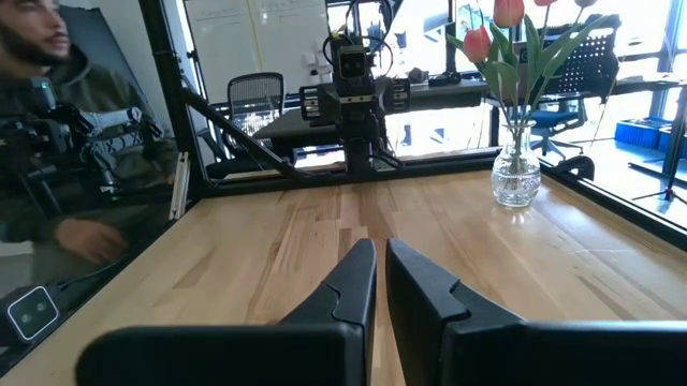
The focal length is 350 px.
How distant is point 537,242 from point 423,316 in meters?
0.454

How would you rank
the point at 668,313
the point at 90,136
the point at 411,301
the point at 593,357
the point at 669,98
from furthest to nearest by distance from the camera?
the point at 669,98
the point at 90,136
the point at 668,313
the point at 411,301
the point at 593,357

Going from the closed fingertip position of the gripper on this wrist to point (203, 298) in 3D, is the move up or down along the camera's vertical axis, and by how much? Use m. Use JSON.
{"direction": "down", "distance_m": 0.108}

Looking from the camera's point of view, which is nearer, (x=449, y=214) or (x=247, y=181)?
(x=449, y=214)

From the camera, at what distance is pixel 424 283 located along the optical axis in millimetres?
74

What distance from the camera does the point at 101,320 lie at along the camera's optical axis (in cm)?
39.2

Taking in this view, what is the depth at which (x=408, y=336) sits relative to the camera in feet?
0.258

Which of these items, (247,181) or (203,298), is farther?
(247,181)

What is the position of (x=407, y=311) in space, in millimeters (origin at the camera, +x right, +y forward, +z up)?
(13, 79, -27)

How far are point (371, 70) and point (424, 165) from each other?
26.1 centimetres

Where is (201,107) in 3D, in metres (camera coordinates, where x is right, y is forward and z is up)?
(-0.305, 0.708, 0.173)

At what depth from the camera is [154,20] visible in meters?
0.650

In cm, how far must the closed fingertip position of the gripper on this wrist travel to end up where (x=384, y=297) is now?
29.2

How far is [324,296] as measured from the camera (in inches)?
2.67

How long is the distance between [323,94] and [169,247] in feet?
1.138

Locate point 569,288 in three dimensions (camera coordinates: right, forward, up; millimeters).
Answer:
(231, 364, -102)

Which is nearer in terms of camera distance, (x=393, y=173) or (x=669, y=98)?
(x=393, y=173)

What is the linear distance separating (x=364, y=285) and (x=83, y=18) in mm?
3661

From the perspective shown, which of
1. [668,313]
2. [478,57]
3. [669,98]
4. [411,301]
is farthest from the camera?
[669,98]

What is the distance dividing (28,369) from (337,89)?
0.508 metres

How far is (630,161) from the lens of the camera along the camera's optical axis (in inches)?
123.59

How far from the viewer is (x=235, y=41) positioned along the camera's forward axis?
10.079 ft

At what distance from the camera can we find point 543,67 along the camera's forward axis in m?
0.527

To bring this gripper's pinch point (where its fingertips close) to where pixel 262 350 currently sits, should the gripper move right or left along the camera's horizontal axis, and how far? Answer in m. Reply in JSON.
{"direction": "left", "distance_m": 0.019}

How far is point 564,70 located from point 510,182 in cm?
202.5

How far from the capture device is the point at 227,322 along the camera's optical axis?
0.369 m

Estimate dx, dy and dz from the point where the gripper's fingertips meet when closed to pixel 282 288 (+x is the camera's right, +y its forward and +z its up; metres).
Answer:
(-0.091, 0.307, -0.097)
